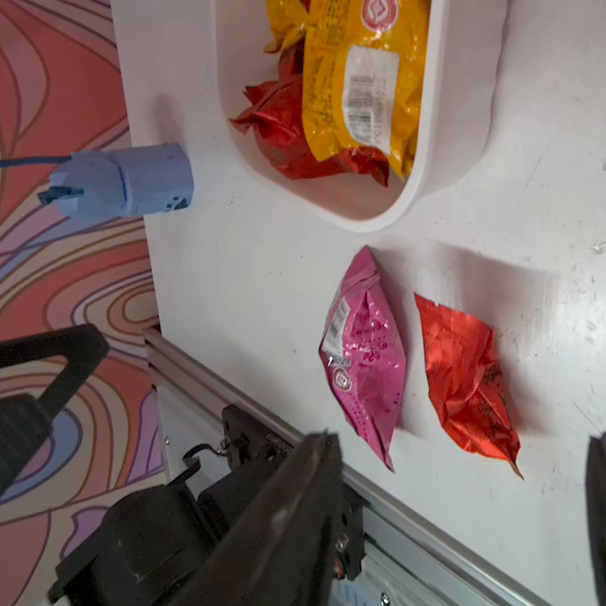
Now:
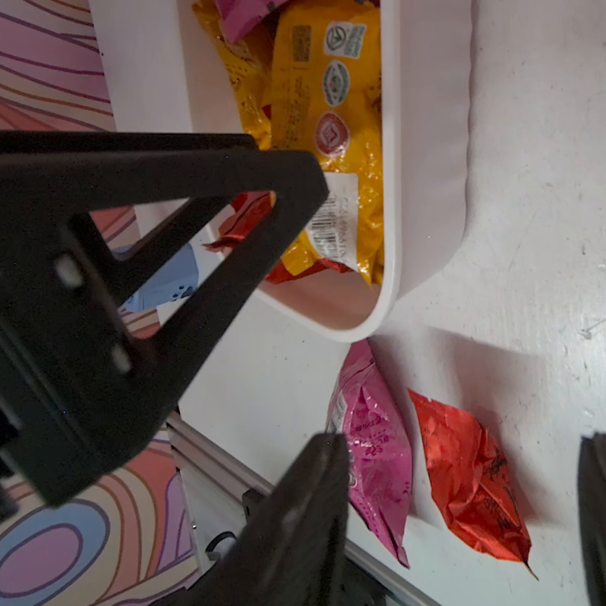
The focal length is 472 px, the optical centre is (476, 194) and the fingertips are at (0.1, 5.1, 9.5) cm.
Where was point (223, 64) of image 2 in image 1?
out of view
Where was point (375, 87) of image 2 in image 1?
out of view
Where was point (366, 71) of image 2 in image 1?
out of view
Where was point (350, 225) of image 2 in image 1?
[386, 107]
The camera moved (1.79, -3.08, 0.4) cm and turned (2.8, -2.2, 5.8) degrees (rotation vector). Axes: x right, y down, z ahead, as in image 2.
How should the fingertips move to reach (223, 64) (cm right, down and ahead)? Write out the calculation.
Match in image 1: out of view, so can't triangulate
Depth ≈ 27.1 cm
Right of the camera ≈ -14.5 cm
Down from the camera ≈ -7.0 cm
From the fingertips = (right, down, depth) - fingertips = (-14.5, -7.0, 27.1) - (0.1, 5.1, 9.5) = (-14.6, -12.1, 17.6) cm
If I closed now, would that point be between the fingertips? no
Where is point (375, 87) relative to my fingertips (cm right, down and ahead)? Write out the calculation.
Match in image 1: out of view, so can't triangulate
Depth ≈ 18.2 cm
Right of the camera ≈ -3.9 cm
Down from the camera ≈ -3.8 cm
From the fingertips = (right, down, depth) - fingertips = (-3.9, -3.8, 18.2) - (0.1, 5.1, 9.5) = (-4.0, -8.9, 8.7) cm
If I closed now, would that point be between the fingertips? no
